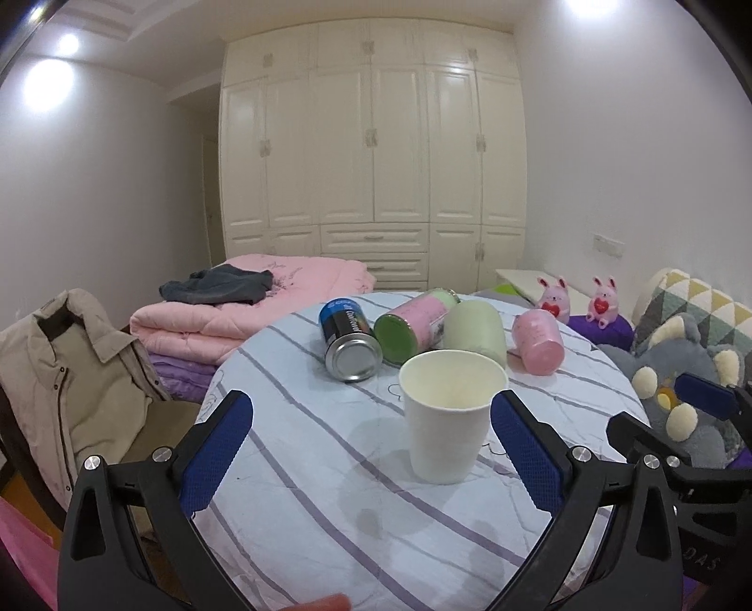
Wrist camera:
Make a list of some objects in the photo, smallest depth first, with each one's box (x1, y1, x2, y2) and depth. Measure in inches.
1. white paper cup: [399, 350, 509, 484]; 8.1 in
2. light green cup: [442, 300, 507, 367]; 11.8 in
3. pink cup: [512, 309, 564, 376]; 11.8 in
4. black and blue can: [319, 298, 383, 382]; 12.0 in
5. pink and green can: [373, 288, 461, 365]; 12.9 in
6. pink rabbit figurine: [536, 277, 571, 324]; 27.0 in
7. pink rabbit figurine: [585, 276, 619, 329]; 27.5 in
8. pink quilt: [130, 254, 375, 365]; 35.6 in
9. dark gray clothing: [159, 264, 273, 305]; 41.0 in
10. white wardrobe: [219, 19, 527, 292]; 70.9 in

